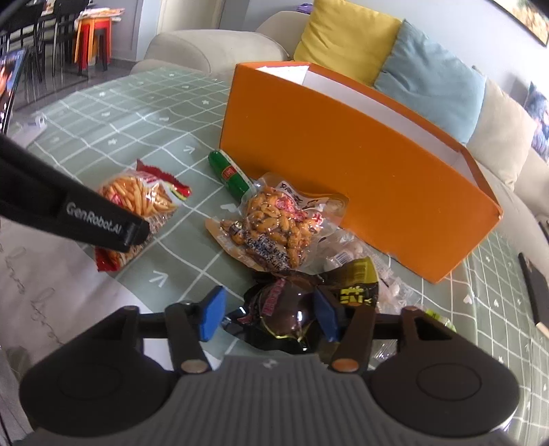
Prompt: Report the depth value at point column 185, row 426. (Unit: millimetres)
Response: 36 mm from the camera.

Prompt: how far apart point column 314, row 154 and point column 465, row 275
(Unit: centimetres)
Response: Around 24.5 cm, point to point.

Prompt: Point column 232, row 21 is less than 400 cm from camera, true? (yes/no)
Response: Yes.

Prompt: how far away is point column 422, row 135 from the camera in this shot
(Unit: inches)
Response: It's roughly 13.2 in from the lens.

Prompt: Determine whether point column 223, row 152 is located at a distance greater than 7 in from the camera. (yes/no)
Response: Yes.

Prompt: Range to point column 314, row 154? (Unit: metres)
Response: Its depth is about 0.229 m.

